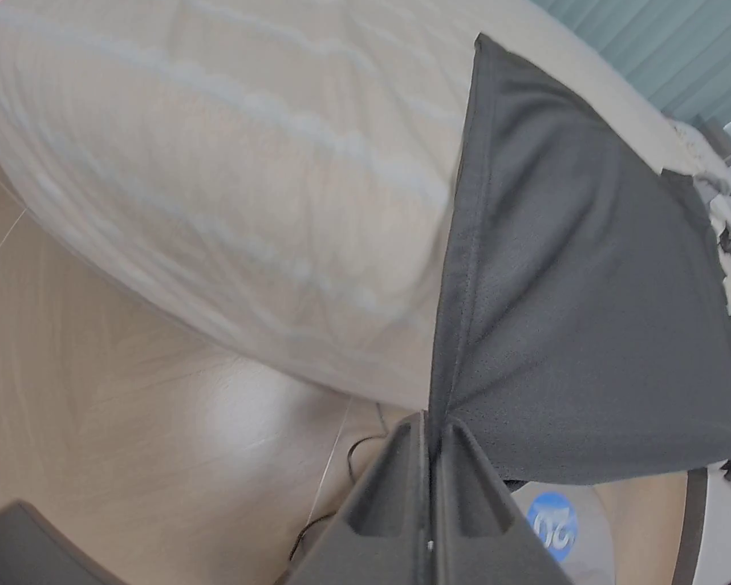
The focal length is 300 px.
1. Pixel (366, 172) — depth?
14.3 cm
2. Looking at this photo, would you say pixel (366, 175) is nearer to the camera than pixel (256, 516)? True or false?
true
3. What's the distance to pixel (373, 2) from the camera position?
22.3 cm
4. Am I right that pixel (584, 136) is closer to the camera than pixel (372, 267), or not? True or false?
false
5. What's the z-distance of pixel (358, 333) from the camera?
19.5 cm
